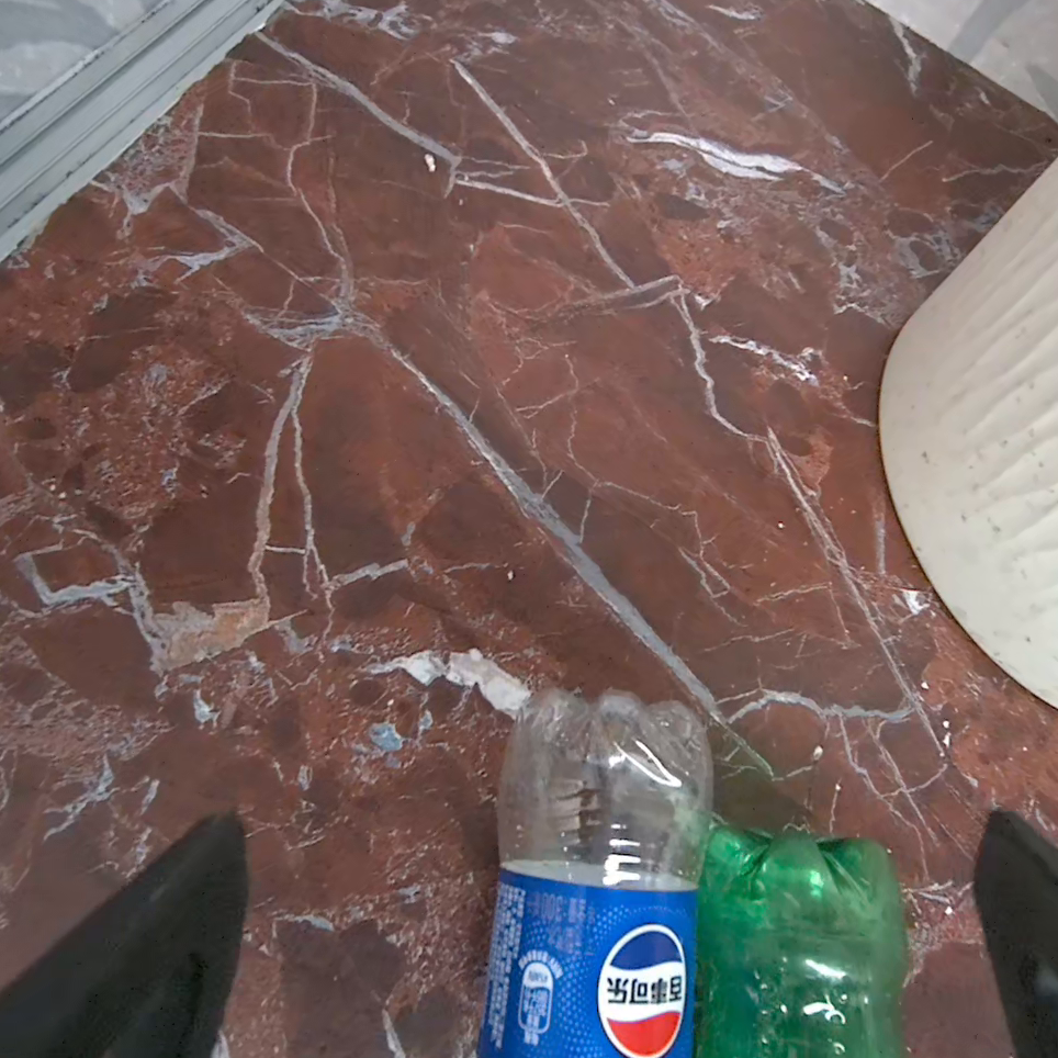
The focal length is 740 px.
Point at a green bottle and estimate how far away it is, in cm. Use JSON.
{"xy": [799, 897], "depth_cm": 20.7}
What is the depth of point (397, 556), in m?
0.265
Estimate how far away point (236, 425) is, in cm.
26.7
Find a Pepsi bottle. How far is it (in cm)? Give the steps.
Pixel: (608, 783)
Opposite edges: (498, 890), (695, 907)
Size in pixels = sqrt((695 - 498)^2 + (907 - 890)^2) = 198 px
Real size: about 5.3 cm
Depth = focal length * real size / size in pixels = 740 * 5.3 / 198 = 19.8 cm
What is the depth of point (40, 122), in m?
0.340
